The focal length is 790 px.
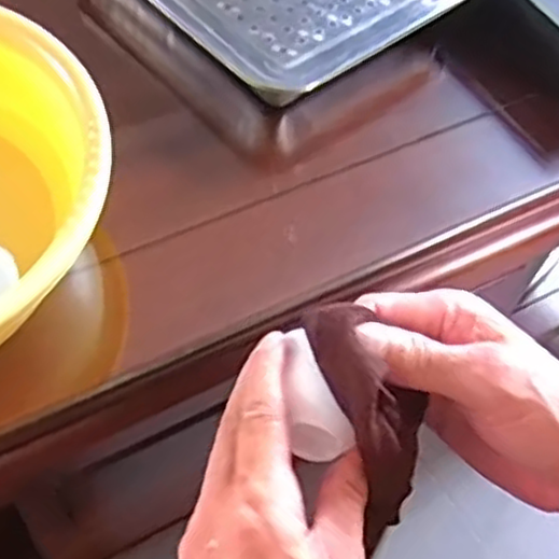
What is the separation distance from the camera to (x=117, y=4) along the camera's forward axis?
0.70 metres

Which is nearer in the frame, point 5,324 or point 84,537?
point 5,324

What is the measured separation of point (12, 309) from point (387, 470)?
0.704ft

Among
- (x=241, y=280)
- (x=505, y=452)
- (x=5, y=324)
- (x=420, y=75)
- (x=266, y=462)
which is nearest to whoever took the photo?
(x=266, y=462)

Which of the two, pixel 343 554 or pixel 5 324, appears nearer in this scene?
pixel 343 554

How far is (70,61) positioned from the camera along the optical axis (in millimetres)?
491

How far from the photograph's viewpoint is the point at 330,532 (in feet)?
1.09

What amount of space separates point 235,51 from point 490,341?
0.33 m

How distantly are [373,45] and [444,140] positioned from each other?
91 mm

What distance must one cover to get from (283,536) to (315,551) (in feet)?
0.07

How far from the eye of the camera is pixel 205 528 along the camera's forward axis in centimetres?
32.0

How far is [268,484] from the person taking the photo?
0.31 meters

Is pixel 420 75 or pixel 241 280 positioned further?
pixel 420 75

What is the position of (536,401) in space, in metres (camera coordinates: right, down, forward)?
(0.105, 0.050, 0.336)

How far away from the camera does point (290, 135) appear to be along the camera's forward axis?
0.62 meters

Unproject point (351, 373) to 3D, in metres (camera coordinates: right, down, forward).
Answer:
(0.029, 0.038, 0.331)

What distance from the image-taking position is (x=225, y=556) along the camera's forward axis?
1.001 ft

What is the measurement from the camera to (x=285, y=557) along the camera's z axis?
0.30 meters

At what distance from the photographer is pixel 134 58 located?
68.7 centimetres

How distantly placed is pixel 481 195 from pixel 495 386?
285 millimetres

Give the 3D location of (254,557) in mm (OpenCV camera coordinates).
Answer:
(-9, 103, 298)

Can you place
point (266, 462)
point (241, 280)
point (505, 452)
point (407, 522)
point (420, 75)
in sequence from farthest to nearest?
point (407, 522) → point (420, 75) → point (241, 280) → point (505, 452) → point (266, 462)

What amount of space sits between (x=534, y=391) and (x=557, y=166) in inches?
12.65
